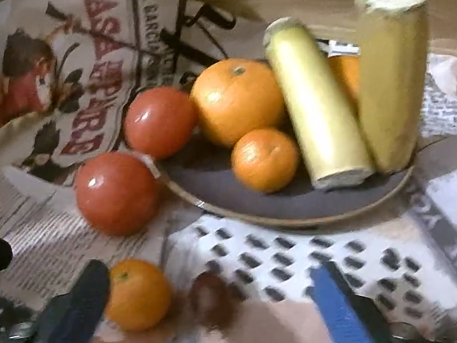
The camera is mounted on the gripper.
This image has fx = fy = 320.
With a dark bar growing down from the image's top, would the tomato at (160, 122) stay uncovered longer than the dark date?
No.
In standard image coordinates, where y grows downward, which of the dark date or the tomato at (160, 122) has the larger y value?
The dark date.
